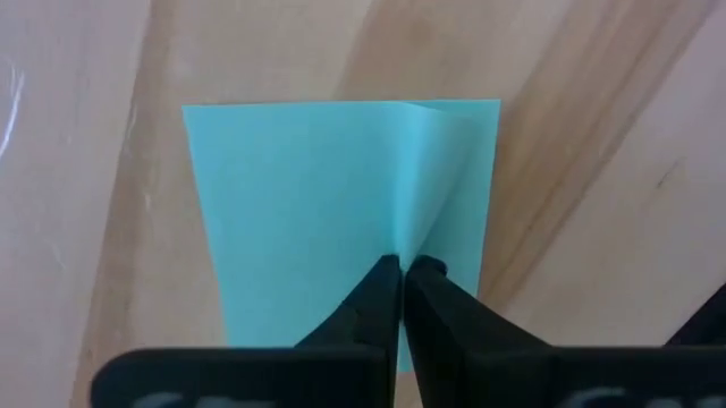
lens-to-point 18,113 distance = 113 mm
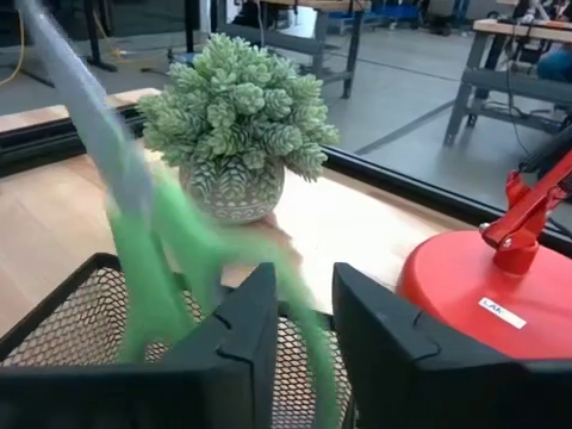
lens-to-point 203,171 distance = 277 mm
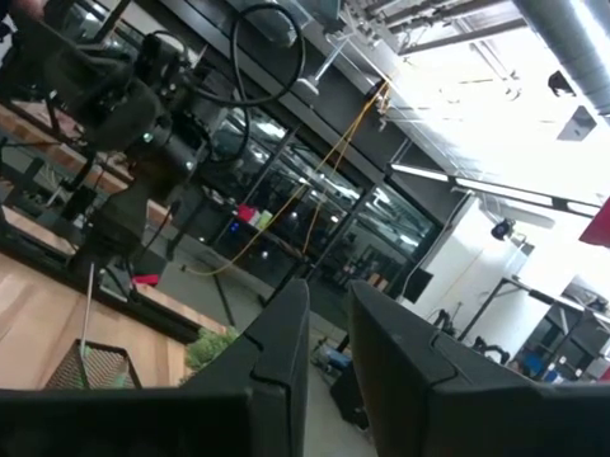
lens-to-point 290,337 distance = 73 mm
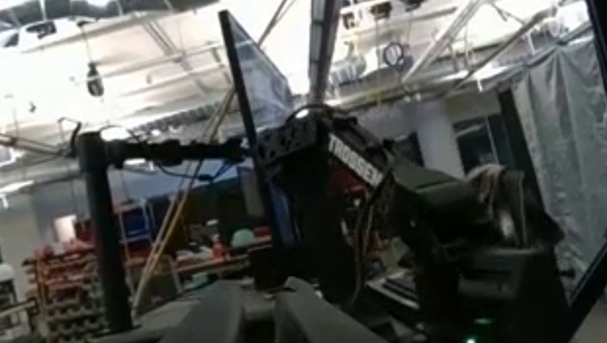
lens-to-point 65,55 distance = 4687 mm
